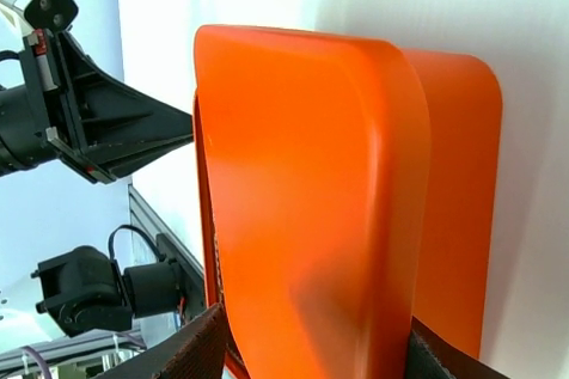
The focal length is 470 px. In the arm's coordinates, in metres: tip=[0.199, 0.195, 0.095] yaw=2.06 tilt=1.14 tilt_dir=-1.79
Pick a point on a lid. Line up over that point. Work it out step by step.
Lid: at (314, 208)
Where the gripper would land: (307, 311)
Error right in the picture ≈ 0.016 m
Error up in the picture ≈ 0.036 m
Picture right, in the arm's axes = (cos(yaw), sin(yaw)) = (cos(2.06), sin(2.06)) = (-0.470, 0.883)
Picture up, in the arm's axes = (-sin(yaw), cos(yaw)) = (-0.883, -0.470)
Move = error right × picture right + error up × picture up = 0.016 × (-0.470, 0.883) + 0.036 × (-0.883, -0.470) = (-0.039, -0.003) m
New position = tip + move = (0.199, 0.195) + (-0.039, -0.003) = (0.160, 0.192) m
Distance to move = √((-0.039)² + (-0.003)²) = 0.039 m
Lined up before the move (within 0.02 m)? 0.039 ≥ 0.02, so no
